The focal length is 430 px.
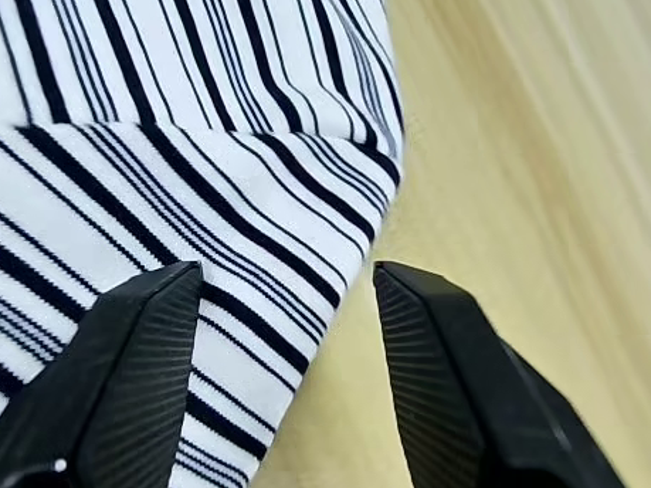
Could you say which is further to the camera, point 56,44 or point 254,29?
point 254,29

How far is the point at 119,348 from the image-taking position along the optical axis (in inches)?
2.44

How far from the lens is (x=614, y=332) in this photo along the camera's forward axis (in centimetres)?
20.0

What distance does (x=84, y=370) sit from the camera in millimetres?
59

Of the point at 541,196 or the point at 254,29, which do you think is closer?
the point at 254,29

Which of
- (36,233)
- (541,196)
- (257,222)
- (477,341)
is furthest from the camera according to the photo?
(541,196)

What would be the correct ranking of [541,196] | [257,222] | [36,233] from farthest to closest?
[541,196] > [257,222] > [36,233]

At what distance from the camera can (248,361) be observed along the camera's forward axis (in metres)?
0.108

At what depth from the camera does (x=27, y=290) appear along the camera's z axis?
0.084 metres

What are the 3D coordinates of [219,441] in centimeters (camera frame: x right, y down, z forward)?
(-2.5, 4.7, 10.0)

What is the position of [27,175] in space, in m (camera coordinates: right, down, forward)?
(-0.064, -0.015, 0.088)

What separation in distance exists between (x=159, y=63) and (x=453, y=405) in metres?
0.108

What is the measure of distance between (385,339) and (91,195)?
7.5 cm

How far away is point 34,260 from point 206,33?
0.079 meters

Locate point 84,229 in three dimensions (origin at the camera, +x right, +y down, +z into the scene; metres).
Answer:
(-0.054, -0.003, 0.094)

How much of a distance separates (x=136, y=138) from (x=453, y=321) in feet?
0.279

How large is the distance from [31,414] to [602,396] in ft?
0.659

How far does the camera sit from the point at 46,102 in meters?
0.094

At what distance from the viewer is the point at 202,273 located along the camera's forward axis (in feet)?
0.344

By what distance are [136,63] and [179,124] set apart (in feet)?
0.061

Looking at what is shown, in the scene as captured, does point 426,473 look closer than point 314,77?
Yes

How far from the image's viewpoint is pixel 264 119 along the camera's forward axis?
0.128 meters

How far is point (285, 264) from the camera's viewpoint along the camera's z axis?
0.391 feet
